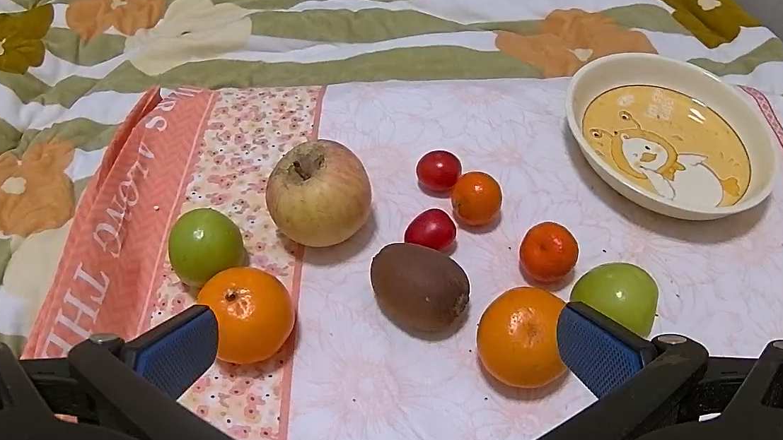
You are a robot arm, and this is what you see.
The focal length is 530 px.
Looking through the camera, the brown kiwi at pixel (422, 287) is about 31 centimetres away.
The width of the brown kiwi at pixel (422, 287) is 6 centimetres.
